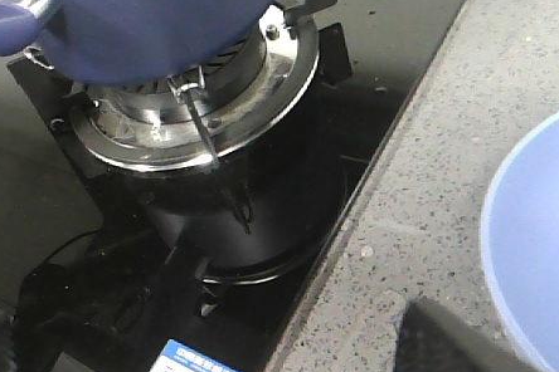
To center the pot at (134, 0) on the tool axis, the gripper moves 34 millimeters left and 48 millimeters up.
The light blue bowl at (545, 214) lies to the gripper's right.
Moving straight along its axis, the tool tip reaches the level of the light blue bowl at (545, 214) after 123 millimeters.
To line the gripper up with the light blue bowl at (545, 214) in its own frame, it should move 133 millimeters right and 27 millimeters down.
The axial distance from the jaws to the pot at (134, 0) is 209 millimeters.
